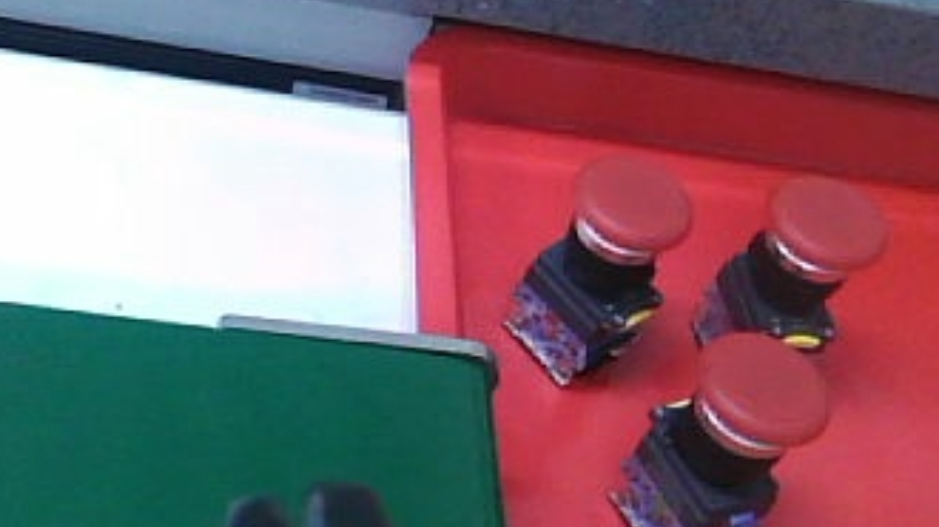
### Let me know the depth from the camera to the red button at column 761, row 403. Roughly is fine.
~0.38m.

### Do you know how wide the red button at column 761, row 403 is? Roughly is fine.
~0.04m.

